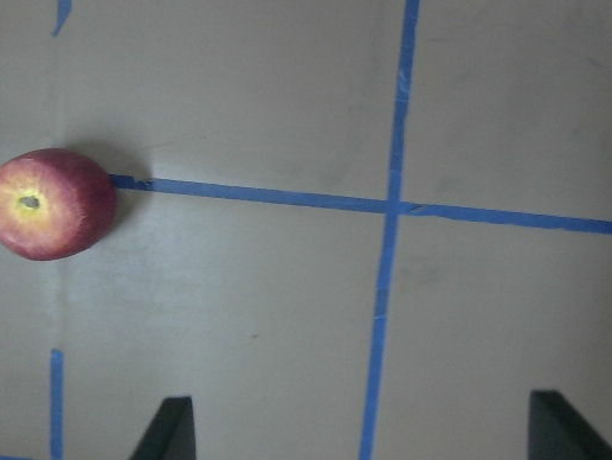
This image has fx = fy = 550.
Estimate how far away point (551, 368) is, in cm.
41.9
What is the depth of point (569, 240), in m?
0.40
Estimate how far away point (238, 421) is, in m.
0.43
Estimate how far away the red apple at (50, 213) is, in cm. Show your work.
Physical span ≈ 7.0 cm
Endpoints: (38, 151), (59, 258)
Span in the image = √((59 - 38)² + (258 - 151)²) = 109 px
Distance = focal length · physical span / span in the image = 550 · 7.0 / 109 = 35.3 cm
